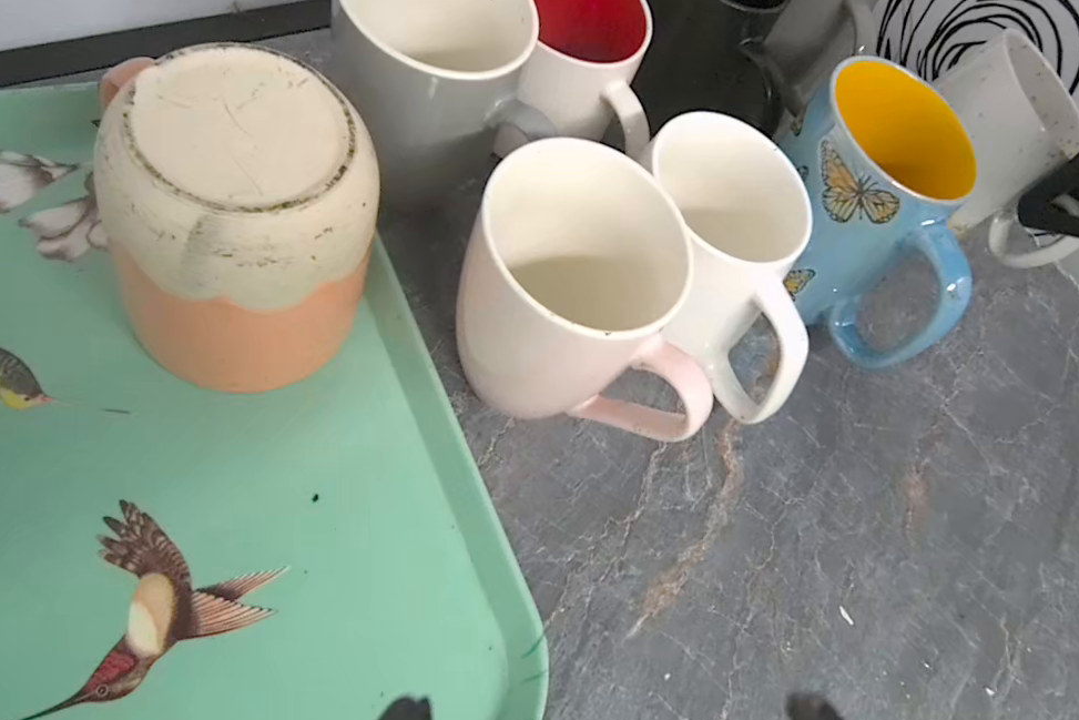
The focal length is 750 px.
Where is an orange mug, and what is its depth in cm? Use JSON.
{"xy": [232, 141], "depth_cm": 23.7}
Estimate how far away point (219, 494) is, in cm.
27.4
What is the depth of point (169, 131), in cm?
23.0
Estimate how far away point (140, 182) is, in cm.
22.0
